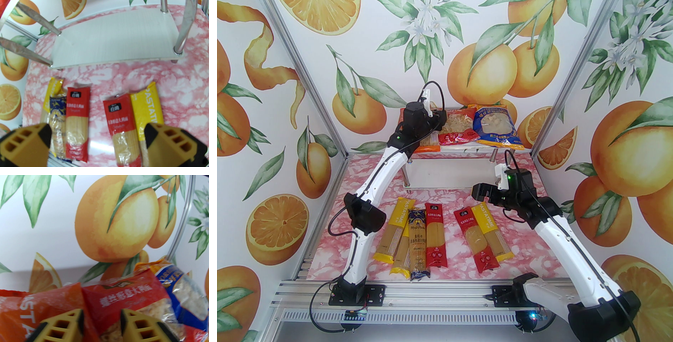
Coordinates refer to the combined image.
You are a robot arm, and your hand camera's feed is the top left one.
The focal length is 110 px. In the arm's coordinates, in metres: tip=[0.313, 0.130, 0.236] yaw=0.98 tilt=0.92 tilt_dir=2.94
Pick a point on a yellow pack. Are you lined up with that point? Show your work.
Yellow pack: pixel (147, 107)
Where the gripper would land if lowered straight down: (134, 120)
Gap right in the image ≈ 0.037 m
Gap up in the image ≈ 0.032 m
Image right, in the arm's axes = (cos(yaw), sin(yaw)) = (cos(0.98), sin(0.98)) = (0.557, 0.830)
Image up, in the arm's axes = (-sin(yaw), cos(yaw)) = (-0.830, 0.557)
Move = gap right × image right + gap up × image up = 0.037 × (0.557, 0.830) + 0.032 × (-0.830, 0.557) = (-0.006, 0.049) m
New position = tip + move = (0.313, 0.130) + (-0.006, 0.049) = (0.307, 0.179) m
Length of the move = √((-0.006)² + 0.049²) = 0.049 m
Lined up (within 0.02 m)? 0.049 ≥ 0.02, so no
